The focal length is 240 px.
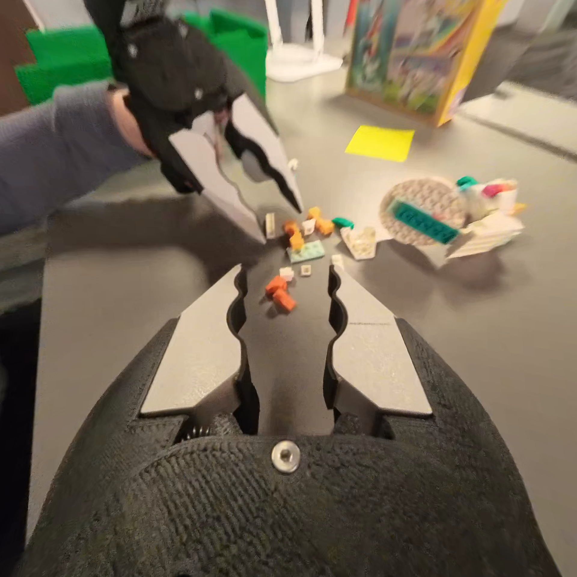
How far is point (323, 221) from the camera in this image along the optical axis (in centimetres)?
23.5

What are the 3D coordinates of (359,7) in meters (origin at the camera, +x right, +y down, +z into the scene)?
(0.106, -0.417, 0.359)

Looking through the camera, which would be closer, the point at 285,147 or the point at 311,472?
the point at 311,472

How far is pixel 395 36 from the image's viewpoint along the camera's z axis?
342mm

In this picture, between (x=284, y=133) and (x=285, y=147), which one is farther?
(x=284, y=133)

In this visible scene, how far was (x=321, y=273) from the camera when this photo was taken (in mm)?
210

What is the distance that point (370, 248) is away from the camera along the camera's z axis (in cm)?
21.8

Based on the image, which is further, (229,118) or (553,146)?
(553,146)

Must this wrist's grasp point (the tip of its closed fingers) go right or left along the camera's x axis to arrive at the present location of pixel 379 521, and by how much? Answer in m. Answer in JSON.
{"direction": "right", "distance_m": 0.016}

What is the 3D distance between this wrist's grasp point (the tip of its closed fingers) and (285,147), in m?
0.26

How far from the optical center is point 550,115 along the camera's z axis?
1.209 feet

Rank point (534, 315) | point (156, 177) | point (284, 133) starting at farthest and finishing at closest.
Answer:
1. point (284, 133)
2. point (156, 177)
3. point (534, 315)

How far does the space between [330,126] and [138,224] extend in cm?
30.7

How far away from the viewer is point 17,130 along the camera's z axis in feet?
0.71

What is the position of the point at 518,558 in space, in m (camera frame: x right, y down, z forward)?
(0.038, 0.045, 0.040)

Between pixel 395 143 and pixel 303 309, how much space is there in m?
0.30

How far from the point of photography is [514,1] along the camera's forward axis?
3.19 meters

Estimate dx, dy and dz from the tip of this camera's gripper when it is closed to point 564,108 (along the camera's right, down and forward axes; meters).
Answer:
(0.432, -0.268, 0.226)

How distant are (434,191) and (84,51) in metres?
0.55

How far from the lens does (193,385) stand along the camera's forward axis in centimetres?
6.9

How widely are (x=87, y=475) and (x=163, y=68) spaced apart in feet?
0.74

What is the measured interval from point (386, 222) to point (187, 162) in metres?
0.17

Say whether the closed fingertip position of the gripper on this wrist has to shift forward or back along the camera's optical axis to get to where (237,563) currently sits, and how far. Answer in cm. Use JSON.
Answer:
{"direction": "back", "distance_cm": 11.6}

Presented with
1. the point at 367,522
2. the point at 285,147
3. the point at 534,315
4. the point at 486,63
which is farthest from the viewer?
the point at 486,63

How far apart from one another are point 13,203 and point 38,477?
0.26m

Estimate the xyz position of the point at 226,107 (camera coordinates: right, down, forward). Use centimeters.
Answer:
(-5.1, -14.8, 19.9)

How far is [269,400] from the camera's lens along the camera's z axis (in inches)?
6.05
